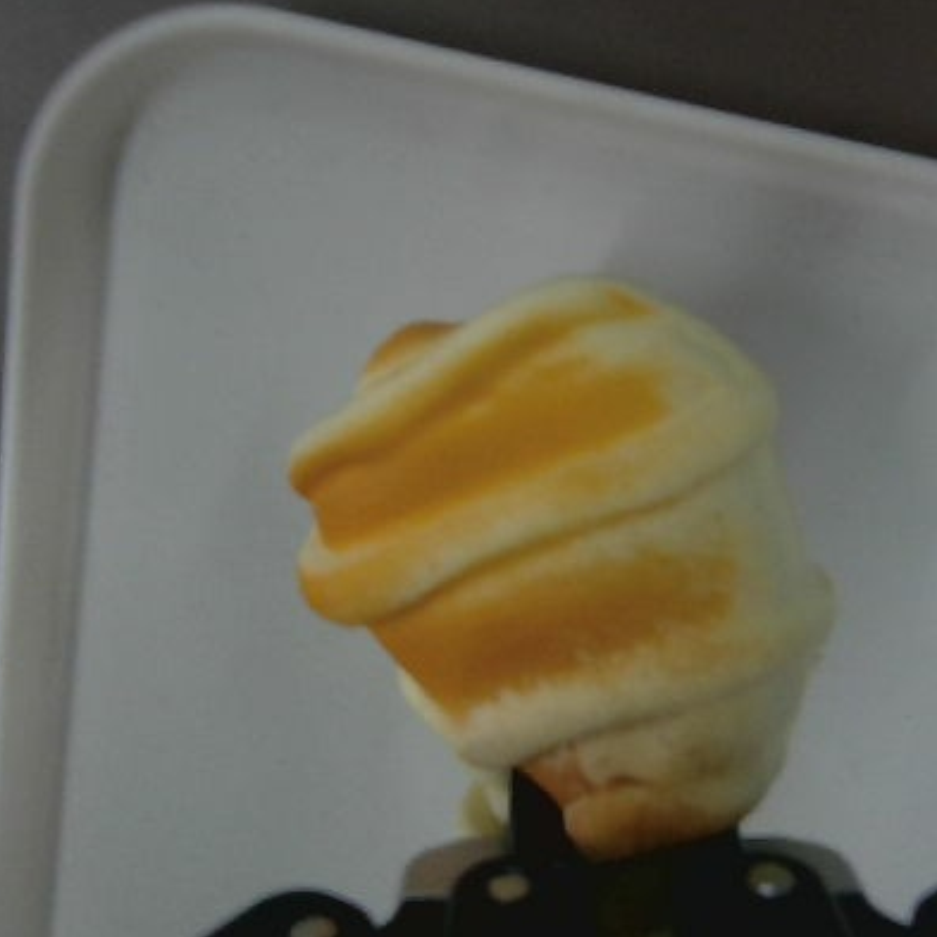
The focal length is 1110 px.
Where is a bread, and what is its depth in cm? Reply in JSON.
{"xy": [544, 487], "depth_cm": 11.9}
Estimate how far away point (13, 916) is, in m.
0.210
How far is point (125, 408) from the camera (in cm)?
18.2
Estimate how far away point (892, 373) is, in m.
0.182
